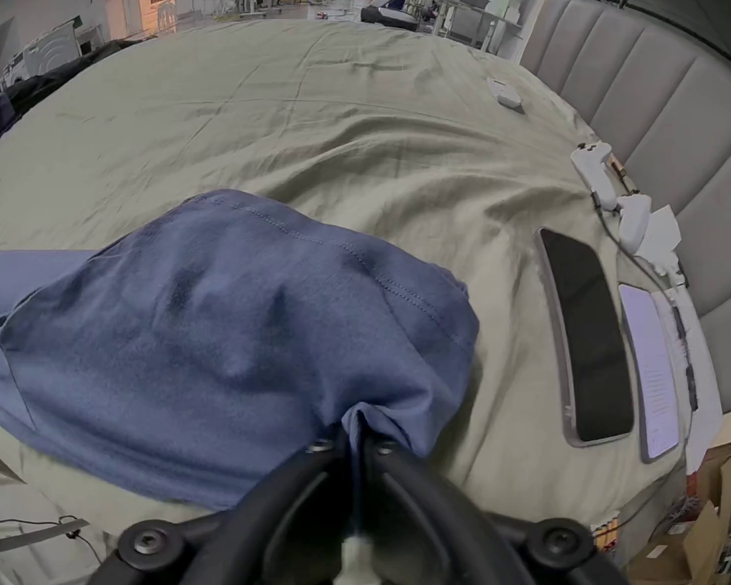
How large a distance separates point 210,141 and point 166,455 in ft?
0.768

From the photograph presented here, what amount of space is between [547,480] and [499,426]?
48 mm

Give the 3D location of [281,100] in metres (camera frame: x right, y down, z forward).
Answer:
(-0.086, -0.204, 0.247)

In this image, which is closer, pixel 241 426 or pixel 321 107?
pixel 241 426

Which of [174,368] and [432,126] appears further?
[432,126]

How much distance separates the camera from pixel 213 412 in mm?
100

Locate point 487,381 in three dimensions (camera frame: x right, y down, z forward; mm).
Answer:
(64, 46, 135)

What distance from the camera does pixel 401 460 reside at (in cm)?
7.4

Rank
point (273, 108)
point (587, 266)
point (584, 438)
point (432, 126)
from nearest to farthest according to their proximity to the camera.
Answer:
point (584, 438) → point (587, 266) → point (273, 108) → point (432, 126)

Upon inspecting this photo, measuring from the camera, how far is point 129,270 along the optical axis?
11.8 centimetres

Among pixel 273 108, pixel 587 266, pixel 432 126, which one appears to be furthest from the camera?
pixel 432 126

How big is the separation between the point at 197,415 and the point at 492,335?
0.154 meters

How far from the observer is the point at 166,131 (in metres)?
0.202

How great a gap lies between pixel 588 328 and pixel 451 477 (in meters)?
0.142

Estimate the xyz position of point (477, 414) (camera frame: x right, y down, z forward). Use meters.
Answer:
(0.056, 0.060, 0.126)

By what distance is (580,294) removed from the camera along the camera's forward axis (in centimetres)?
17.3

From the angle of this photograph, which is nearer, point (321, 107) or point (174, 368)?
point (174, 368)

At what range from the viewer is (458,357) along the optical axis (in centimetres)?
12.4

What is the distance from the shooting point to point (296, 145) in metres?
0.205

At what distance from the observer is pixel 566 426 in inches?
5.05

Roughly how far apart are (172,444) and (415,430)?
0.333 feet

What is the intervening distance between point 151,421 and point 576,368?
9.25 inches

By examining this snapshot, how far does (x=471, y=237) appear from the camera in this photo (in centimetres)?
18.1
